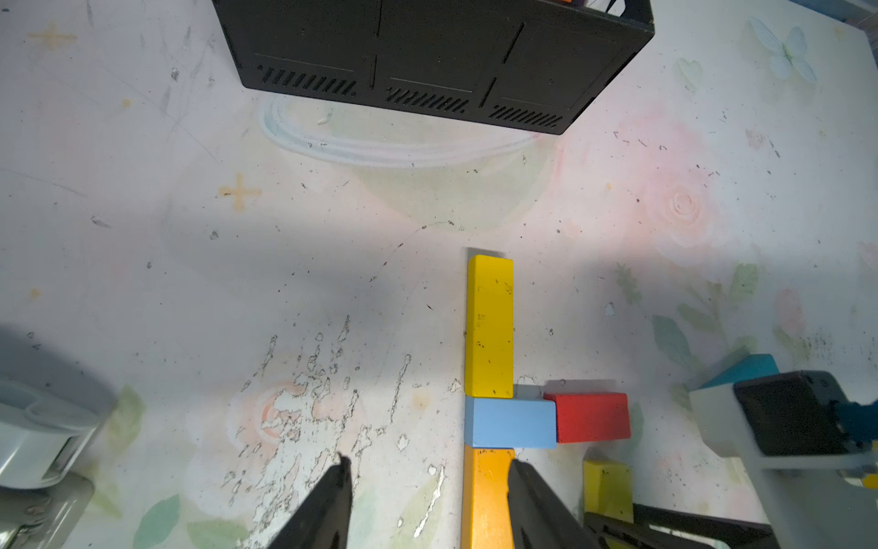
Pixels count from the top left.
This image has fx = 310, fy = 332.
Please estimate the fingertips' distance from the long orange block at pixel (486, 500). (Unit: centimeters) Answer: 12.2 centimetres
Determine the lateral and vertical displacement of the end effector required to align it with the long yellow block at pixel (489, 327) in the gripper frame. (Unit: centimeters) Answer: right by 3.9 centimetres and down by 2.9 centimetres
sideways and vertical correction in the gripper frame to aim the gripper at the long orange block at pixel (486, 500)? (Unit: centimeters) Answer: right by 3.4 centimetres and down by 10.6 centimetres
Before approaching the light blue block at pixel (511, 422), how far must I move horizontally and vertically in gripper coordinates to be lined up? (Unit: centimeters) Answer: right by 5.2 centimetres and down by 7.5 centimetres
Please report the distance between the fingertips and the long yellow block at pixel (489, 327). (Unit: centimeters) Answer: 12.1 centimetres
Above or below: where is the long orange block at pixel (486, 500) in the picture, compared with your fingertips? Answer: below
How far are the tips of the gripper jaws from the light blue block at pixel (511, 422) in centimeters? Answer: 12.0 centimetres
